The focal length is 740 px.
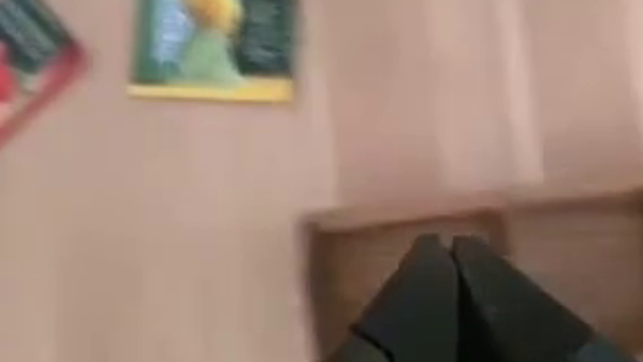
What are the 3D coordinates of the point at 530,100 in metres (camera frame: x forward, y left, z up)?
(0.334, -0.098, 0.037)

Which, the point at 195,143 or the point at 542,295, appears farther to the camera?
the point at 195,143

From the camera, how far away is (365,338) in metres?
0.077

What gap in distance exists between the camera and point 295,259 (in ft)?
1.117

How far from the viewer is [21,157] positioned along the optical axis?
356mm

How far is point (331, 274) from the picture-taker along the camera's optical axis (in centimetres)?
32.1

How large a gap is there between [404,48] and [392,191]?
67 mm

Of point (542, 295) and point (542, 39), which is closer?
point (542, 295)

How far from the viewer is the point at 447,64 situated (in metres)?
0.338

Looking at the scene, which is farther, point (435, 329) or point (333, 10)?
point (333, 10)

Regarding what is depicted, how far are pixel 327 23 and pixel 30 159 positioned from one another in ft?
0.502

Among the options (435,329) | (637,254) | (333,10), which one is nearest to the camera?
(435,329)

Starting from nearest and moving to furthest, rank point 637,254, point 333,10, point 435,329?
point 435,329 < point 637,254 < point 333,10

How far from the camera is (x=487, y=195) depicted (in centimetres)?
28.7

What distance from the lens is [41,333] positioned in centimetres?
35.0

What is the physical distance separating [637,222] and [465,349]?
263mm

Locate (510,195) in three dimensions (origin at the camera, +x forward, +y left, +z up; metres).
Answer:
(0.285, -0.075, -0.006)

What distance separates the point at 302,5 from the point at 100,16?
9.6 cm

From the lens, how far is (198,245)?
0.345 meters

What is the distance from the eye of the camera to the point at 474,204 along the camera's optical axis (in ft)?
0.940

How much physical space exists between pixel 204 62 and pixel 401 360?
0.292 metres

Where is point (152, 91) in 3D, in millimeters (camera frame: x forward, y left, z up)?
(350, 78, 42)

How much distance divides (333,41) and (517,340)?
28.1 centimetres
